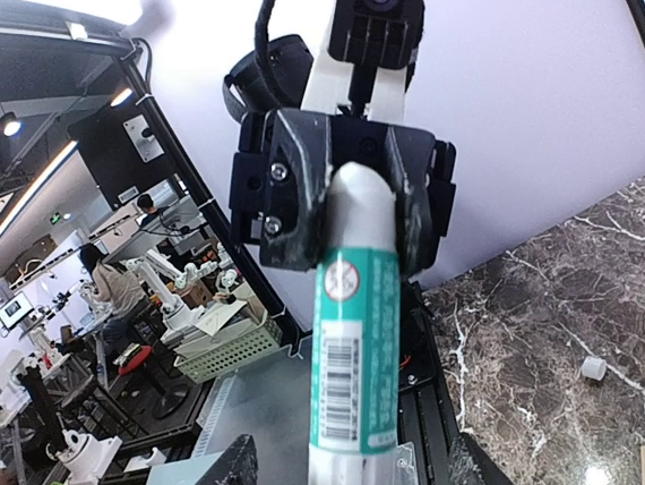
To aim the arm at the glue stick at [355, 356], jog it 0.0 in to the right and 1.0 in up.
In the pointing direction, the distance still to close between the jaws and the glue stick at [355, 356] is 0.5 in.
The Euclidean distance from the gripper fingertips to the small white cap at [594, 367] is 15.4 in.
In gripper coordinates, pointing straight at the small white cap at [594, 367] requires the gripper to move down.
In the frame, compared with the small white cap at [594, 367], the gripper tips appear lower.
